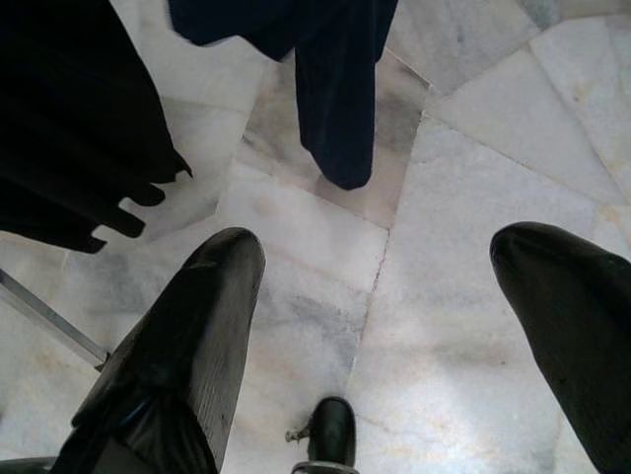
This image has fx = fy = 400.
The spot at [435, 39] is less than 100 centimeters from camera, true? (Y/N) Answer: Y
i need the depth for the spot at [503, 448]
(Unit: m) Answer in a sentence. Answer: In camera coordinates, the spot at [503, 448] has a depth of 0.594 meters.
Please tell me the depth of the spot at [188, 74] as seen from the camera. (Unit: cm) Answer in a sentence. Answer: The depth of the spot at [188, 74] is 79.2 centimeters.
